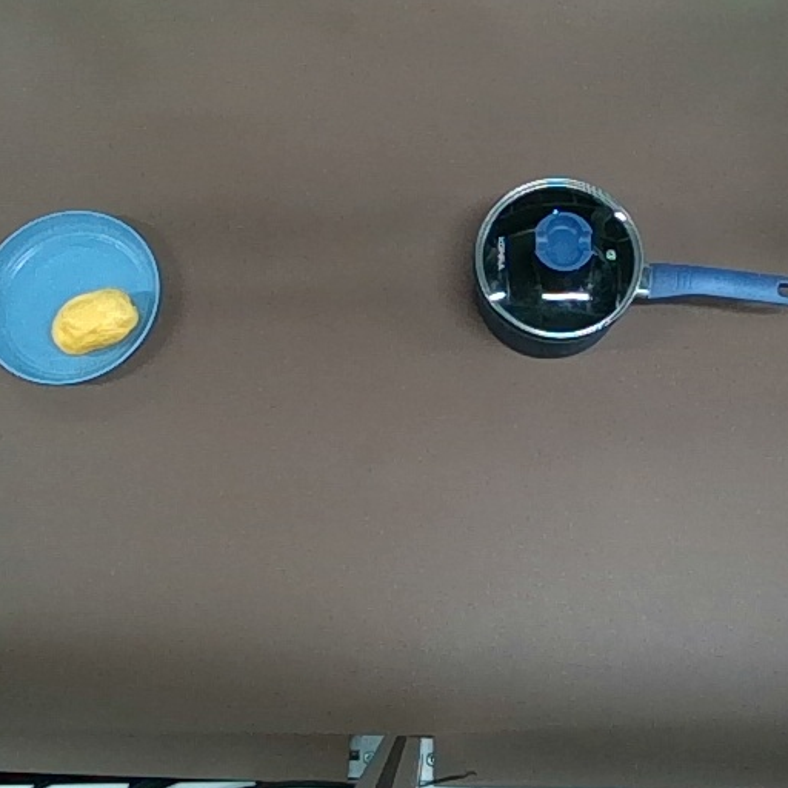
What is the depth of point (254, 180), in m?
1.16
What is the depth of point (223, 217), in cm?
114.5
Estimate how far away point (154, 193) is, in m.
1.16
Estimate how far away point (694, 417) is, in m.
1.07
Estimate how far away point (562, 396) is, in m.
1.08
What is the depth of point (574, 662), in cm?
99.0
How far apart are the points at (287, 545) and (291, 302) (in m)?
0.26
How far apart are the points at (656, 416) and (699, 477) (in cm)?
7.7
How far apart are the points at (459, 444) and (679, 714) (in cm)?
33.9
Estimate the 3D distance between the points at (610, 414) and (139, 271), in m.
0.54
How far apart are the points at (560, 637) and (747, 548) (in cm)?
21.2
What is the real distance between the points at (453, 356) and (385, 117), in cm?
30.3
